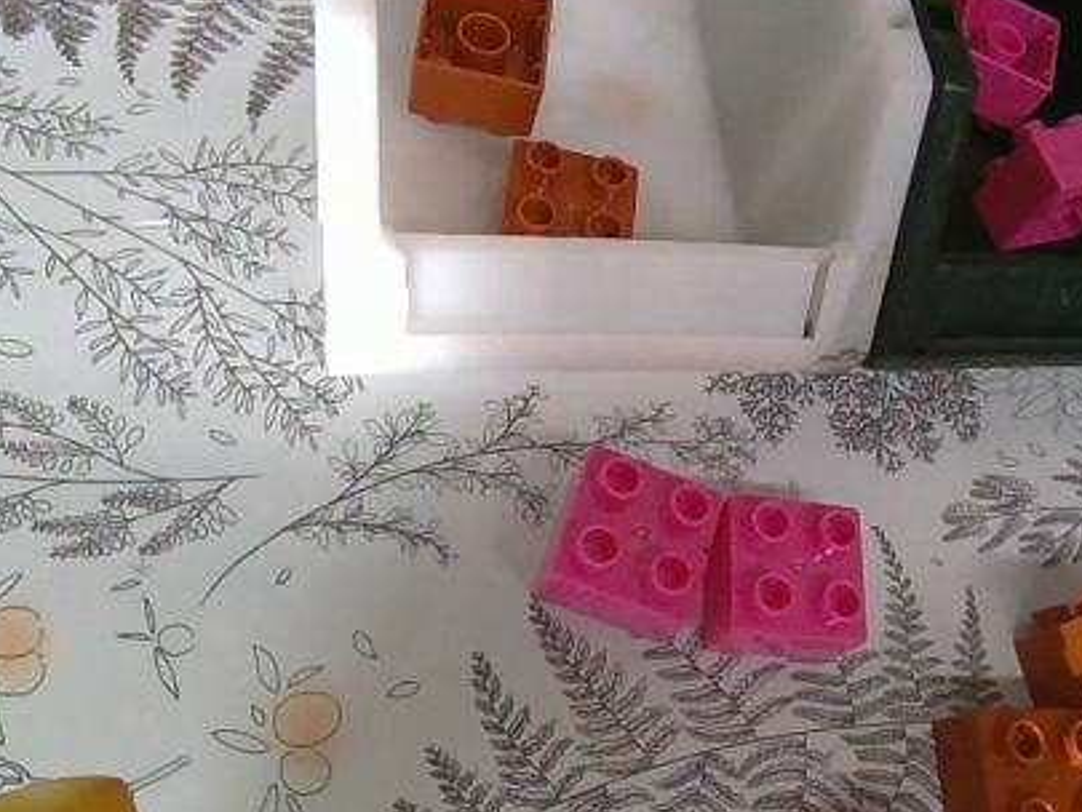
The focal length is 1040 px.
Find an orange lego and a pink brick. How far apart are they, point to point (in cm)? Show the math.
Orange lego: at (1024, 778), depth ≈ 22.3 cm
Pink brick: at (626, 564), depth ≈ 21.7 cm
Gap in the image plane ≈ 9.8 cm
Depth gap = 22.3 − 21.7 = 0.6 cm
Distance = √(gap in the image plane² + depth gap²) = √(9.8² + 0.6²) = 9.8 cm
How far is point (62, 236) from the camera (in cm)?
23.1
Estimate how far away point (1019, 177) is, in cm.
29.0
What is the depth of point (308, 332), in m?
0.239
